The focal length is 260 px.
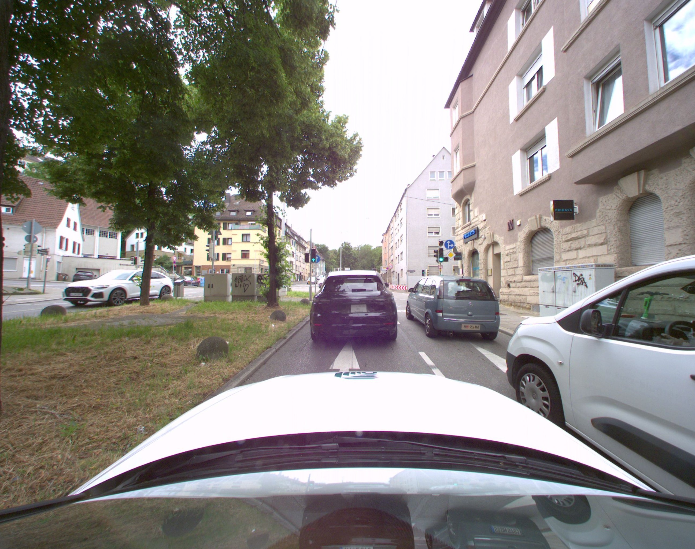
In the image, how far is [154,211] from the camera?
364 inches

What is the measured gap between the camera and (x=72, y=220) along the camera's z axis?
1392 inches

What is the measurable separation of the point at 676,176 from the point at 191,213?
1366 cm

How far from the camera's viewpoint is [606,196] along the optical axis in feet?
23.2

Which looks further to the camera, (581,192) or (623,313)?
(581,192)

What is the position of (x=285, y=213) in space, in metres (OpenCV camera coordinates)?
(-2.61, -2.29, 10.18)

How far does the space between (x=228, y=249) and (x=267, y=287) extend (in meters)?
45.5

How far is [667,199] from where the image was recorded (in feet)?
18.5

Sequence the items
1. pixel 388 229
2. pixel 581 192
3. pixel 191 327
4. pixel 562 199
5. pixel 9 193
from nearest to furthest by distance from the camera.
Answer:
pixel 9 193 → pixel 191 327 → pixel 581 192 → pixel 562 199 → pixel 388 229

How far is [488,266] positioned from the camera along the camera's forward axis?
1395 cm

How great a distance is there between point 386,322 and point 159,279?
1422cm

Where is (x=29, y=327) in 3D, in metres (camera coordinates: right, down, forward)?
(-7.28, 1.21, 5.86)

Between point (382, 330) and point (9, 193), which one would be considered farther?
point (382, 330)

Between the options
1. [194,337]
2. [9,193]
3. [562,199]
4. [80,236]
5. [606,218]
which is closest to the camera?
[9,193]

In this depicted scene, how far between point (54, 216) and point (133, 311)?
125 ft

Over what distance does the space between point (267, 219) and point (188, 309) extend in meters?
4.29

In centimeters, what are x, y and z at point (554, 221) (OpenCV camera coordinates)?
(697, -174, 898)

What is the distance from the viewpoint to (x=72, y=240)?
35631 millimetres

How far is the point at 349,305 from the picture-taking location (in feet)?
17.5

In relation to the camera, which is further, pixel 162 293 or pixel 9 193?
pixel 162 293

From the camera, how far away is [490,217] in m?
13.4

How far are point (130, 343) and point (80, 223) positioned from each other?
49.3 metres

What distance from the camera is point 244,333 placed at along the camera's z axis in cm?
608
